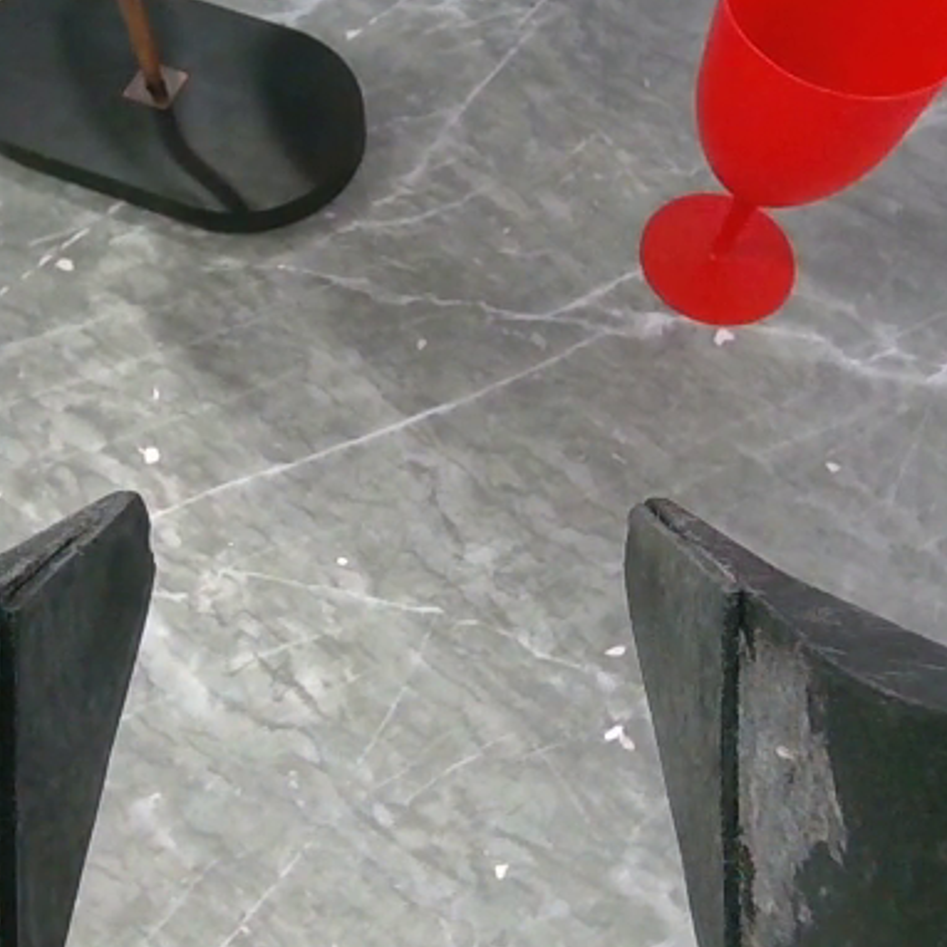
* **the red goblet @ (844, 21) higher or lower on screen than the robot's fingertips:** Higher
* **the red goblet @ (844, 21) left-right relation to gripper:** Right
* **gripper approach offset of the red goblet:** 25.7cm
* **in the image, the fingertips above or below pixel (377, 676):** Above
